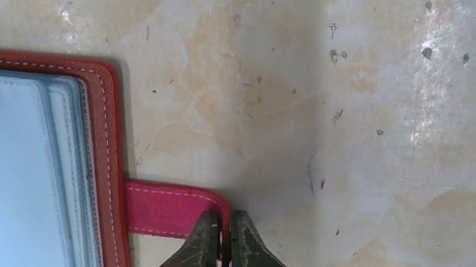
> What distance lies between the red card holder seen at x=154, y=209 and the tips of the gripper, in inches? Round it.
1 inch
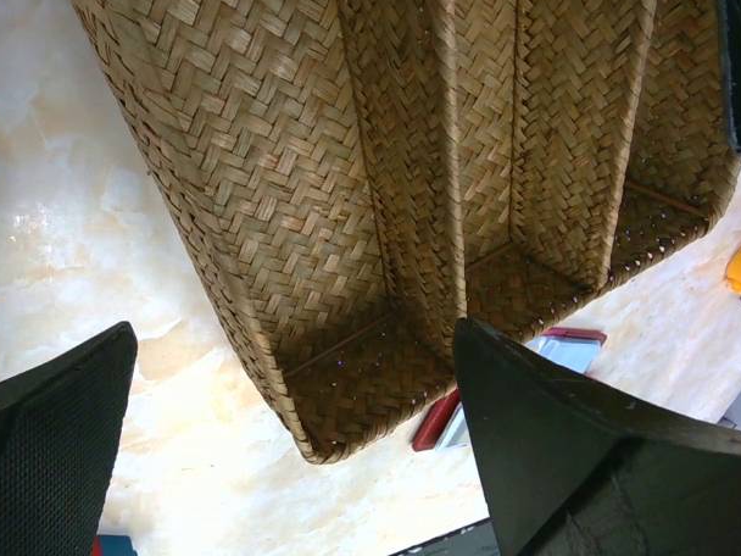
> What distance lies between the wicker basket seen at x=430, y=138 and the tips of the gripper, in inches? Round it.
3 inches
